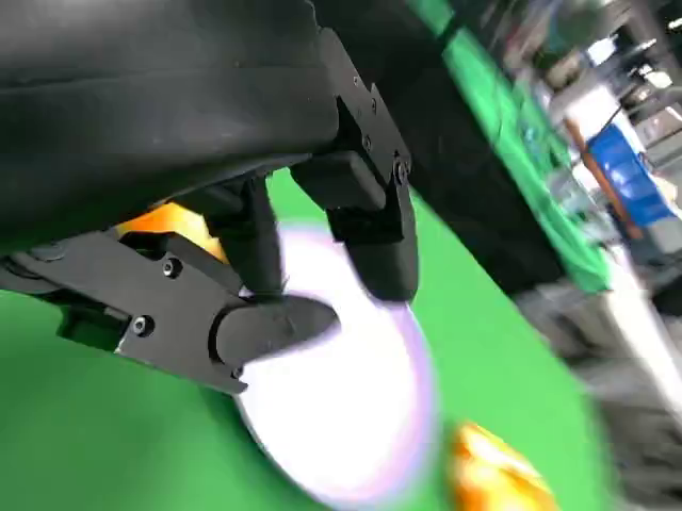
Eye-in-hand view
Question: depth of the point at (570, 169)
Use millimetres.
Answer: It's roughly 883 millimetres from the lens.

Question: What's the camera's distance to the point at (514, 330), in millimetres?
Answer: It's 621 millimetres away.

Question: Is it the case that the point at (4, 335) lies farther from the camera than the point at (264, 433)? True or false?
Answer: False.

Question: What's the straight distance from the point at (514, 330) over to the point at (526, 186), in millimetres?
Answer: I'd say 393 millimetres.

